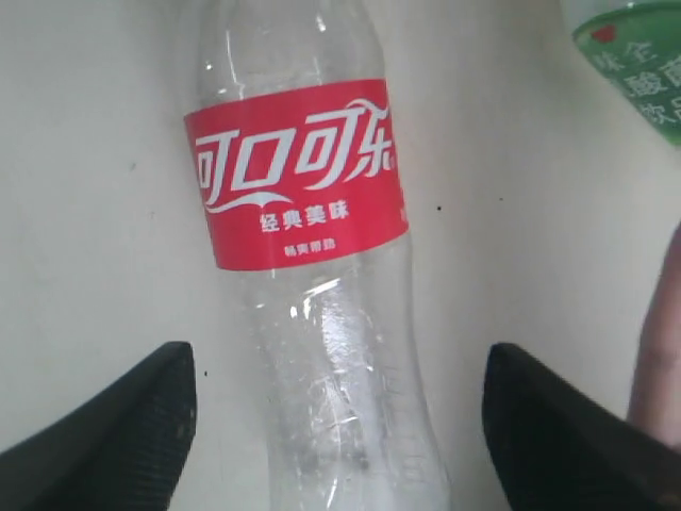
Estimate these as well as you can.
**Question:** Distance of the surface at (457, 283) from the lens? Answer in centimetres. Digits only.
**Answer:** 21.5

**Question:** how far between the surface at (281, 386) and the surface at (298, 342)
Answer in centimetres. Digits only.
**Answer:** 1.9

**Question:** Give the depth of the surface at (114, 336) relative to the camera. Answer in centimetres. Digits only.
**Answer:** 19.3

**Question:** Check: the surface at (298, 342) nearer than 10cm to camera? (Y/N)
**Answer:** N.

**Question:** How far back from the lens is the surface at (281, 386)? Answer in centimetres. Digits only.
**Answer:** 20.0

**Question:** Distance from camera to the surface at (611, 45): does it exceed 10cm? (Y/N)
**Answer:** Y.

